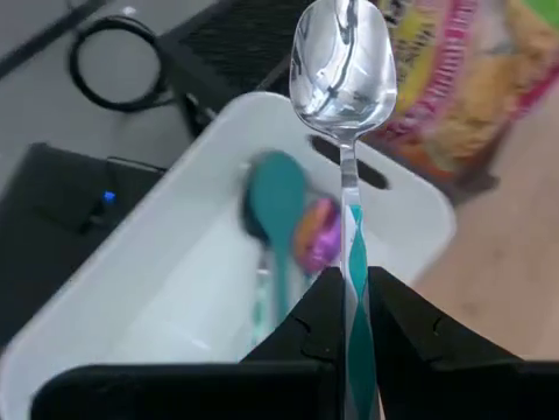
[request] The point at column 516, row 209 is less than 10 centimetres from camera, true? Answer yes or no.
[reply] No
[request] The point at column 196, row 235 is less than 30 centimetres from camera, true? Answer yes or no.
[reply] Yes
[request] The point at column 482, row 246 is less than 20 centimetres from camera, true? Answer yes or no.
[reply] No
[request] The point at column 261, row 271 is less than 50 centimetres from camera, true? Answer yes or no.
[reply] Yes
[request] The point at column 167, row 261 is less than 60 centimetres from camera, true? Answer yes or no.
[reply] Yes
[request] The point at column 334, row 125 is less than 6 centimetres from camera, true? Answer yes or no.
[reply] No
